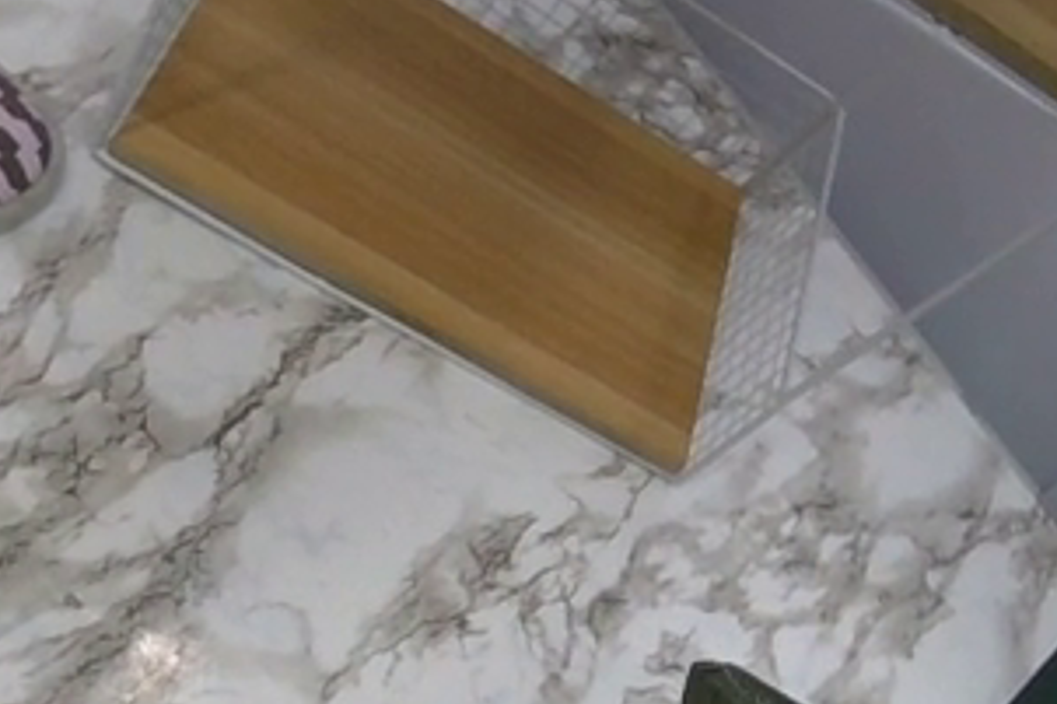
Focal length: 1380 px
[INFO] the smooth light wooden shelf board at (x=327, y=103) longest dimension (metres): 0.287
